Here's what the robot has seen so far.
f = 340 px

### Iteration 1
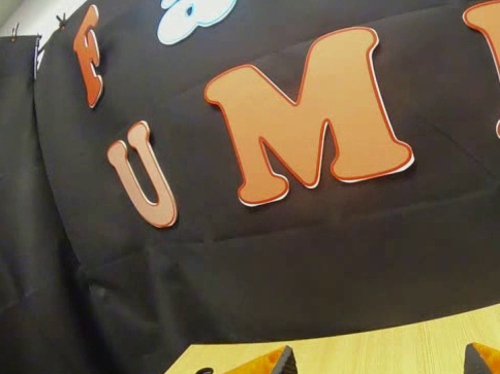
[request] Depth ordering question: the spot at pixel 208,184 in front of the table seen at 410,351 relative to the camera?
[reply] no
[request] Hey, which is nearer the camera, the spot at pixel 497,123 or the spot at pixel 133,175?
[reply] Going with the spot at pixel 497,123.

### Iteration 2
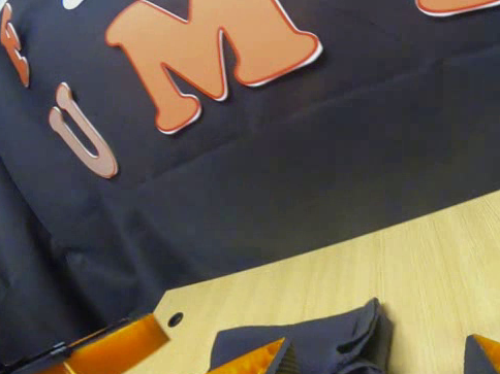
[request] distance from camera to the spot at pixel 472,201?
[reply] 522 millimetres, roughly.
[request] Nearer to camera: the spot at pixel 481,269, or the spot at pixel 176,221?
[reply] The spot at pixel 481,269 sits closer.
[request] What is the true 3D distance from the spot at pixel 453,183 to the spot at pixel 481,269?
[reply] Roughly 206 millimetres.
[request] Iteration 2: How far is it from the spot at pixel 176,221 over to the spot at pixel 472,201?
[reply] About 680 millimetres.
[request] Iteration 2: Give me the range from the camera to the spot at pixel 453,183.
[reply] Looks like 516 millimetres.
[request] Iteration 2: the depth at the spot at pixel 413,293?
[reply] I'd estimate 424 millimetres.
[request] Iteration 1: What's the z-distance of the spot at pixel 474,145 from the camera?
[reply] Approximately 491 millimetres.
